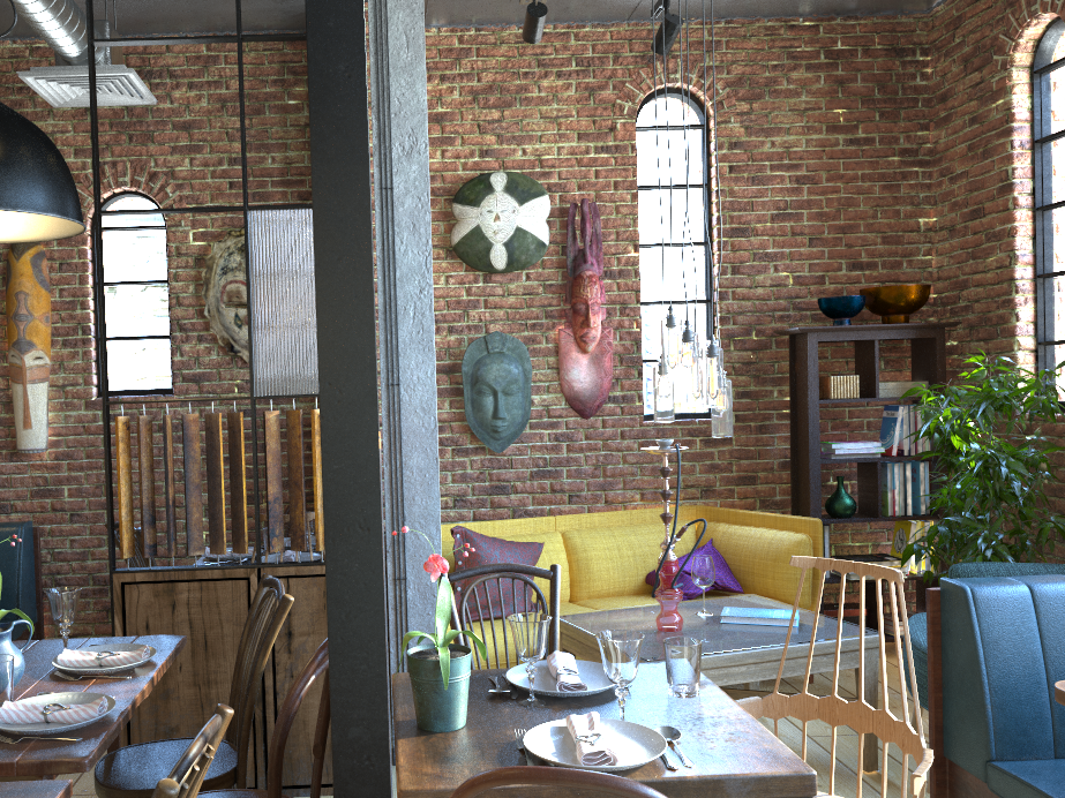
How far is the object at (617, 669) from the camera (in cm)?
206.3
